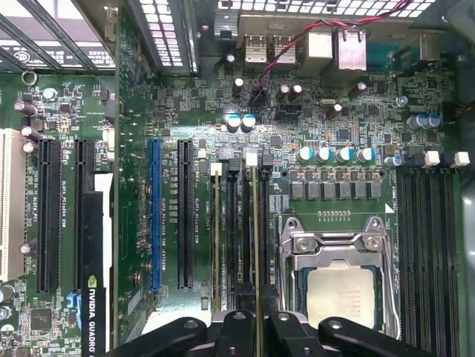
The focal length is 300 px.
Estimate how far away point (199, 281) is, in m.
0.183
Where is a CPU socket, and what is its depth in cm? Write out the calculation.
Location: (339, 282)
Edge pixels: (277, 276), (392, 276)
Size in pixels = 392 - 277 = 115 px
Physical size ≈ 7.6 cm
Depth = focal length * physical size / size in pixels = 300 * 7.6 / 115 = 19.8 cm
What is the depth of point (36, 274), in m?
0.170
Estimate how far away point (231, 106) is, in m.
0.190
